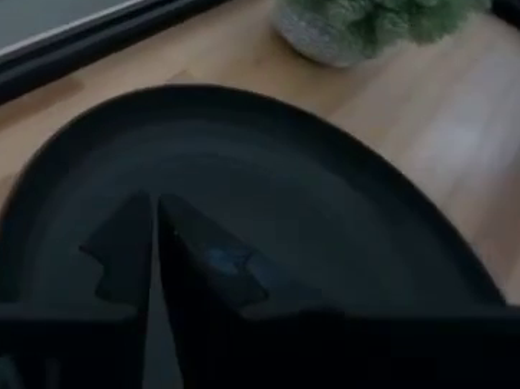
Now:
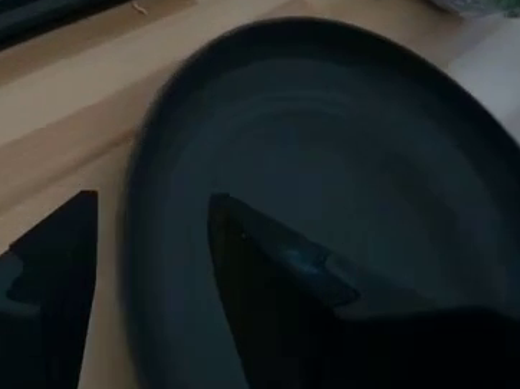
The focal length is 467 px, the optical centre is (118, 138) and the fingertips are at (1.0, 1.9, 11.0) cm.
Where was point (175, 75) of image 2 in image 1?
[42, 148]
